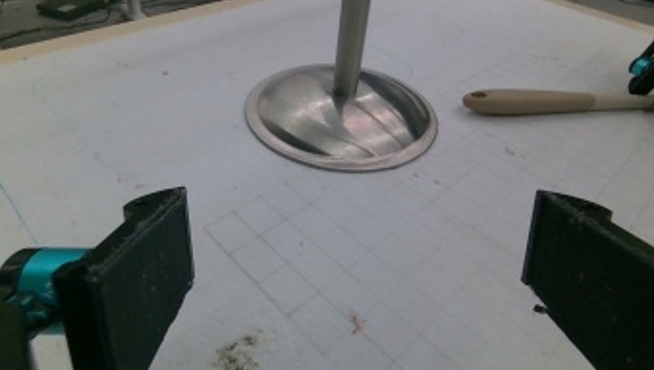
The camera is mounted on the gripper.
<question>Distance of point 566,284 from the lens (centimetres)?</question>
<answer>8.7</answer>
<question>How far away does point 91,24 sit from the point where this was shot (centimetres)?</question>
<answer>181.5</answer>
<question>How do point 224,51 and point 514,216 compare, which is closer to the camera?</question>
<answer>point 514,216</answer>
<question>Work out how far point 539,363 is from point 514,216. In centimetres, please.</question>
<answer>9.5</answer>
